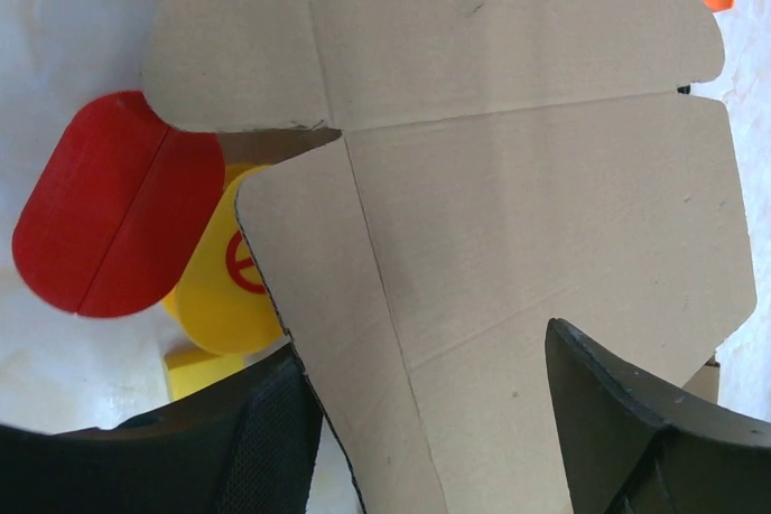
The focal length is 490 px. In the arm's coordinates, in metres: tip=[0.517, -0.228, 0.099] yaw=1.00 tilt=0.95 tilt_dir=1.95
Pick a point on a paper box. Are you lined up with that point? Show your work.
Paper box: pixel (518, 198)
Spot straight below the gripper: (409, 320)
Error right in the image ~ 0.060 m
Error up in the image ~ 0.040 m
Image right, in the arm's axes = (cos(yaw), sin(yaw)) = (cos(1.00), sin(1.00)) = (0.540, 0.841)
Image up, in the arm's axes = (-sin(yaw), cos(yaw)) = (-0.841, 0.540)
Move = error right * image right + error up * image up = 0.060 * (0.540, 0.841) + 0.040 * (-0.841, 0.540) = (-0.001, 0.072) m
Goal = tip + move = (0.517, -0.228) + (-0.001, 0.072) = (0.516, -0.156) m
Distance to move = sqrt((-0.001)**2 + 0.072**2) = 0.072 m
Lined up (within 0.02 m)? 0.072 >= 0.02, so no
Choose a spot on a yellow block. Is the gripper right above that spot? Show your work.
Yellow block: pixel (197, 368)
Spot straight below the gripper: (409, 320)
Error right in the image ~ -0.056 m
Error up in the image ~ -0.018 m
Image right, in the arm's axes = (cos(yaw), sin(yaw)) = (cos(1.00), sin(1.00)) = (0.540, 0.841)
Image up, in the arm's axes = (-sin(yaw), cos(yaw)) = (-0.841, 0.540)
Move = error right * image right + error up * image up = -0.056 * (0.540, 0.841) + (-0.018) * (-0.841, 0.540) = (-0.015, -0.057) m
Goal = tip + move = (0.517, -0.228) + (-0.015, -0.057) = (0.502, -0.285) m
Distance to move = sqrt((-0.015)**2 + (-0.057)**2) = 0.059 m
Lined up (within 0.02 m)? 0.059 >= 0.02, so no
